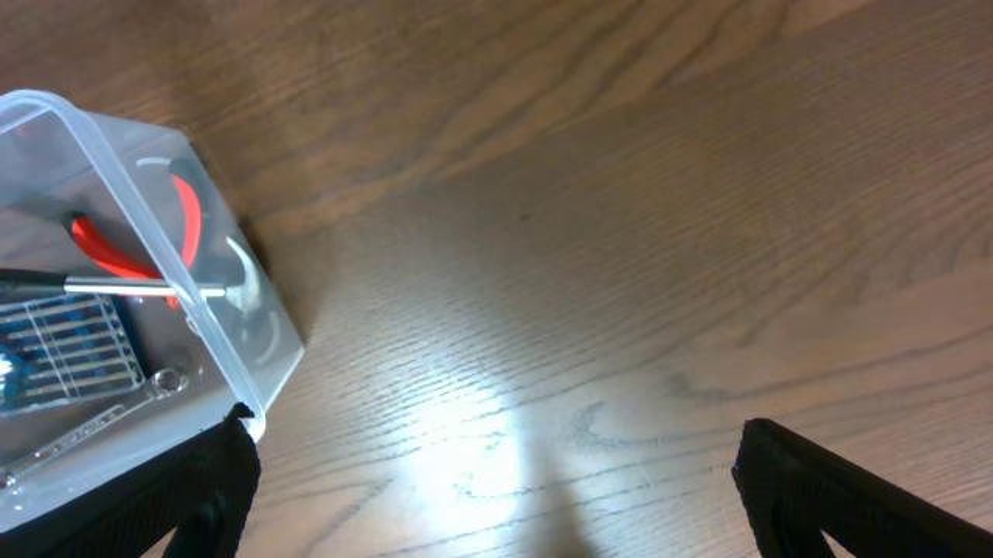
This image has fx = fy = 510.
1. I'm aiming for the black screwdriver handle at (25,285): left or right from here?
It's left for the black screwdriver handle at (25,285).
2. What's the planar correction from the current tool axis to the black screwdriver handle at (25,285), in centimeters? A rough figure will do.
Go 26 cm left and 5 cm down.
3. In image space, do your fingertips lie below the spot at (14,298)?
Yes.
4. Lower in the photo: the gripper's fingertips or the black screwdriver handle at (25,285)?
The gripper's fingertips are lower in the photo.
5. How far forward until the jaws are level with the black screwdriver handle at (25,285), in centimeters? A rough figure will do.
Still 18 cm.
